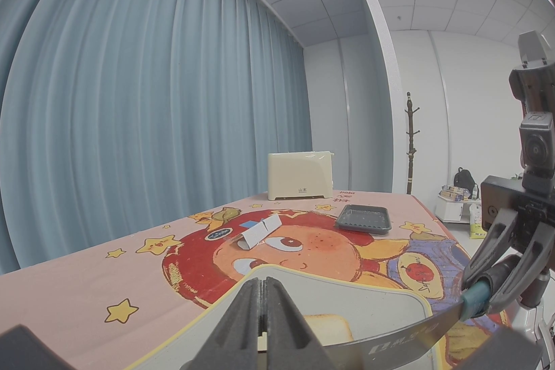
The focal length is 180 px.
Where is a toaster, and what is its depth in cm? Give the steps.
Location: (300, 175)
Edges: (267, 177), (332, 174)
Size in pixels = sqrt((332 - 267)^2 + (177 - 174)^2) = 65 px
Real size: about 22.2 cm
Distance = focal length * real size / size in pixels = 180 * 22.2 / 65 = 61.5 cm
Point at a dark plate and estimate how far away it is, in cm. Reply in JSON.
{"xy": [363, 217], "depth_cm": 34.2}
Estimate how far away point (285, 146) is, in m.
1.987
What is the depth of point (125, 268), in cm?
20.8
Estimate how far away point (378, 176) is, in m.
2.258
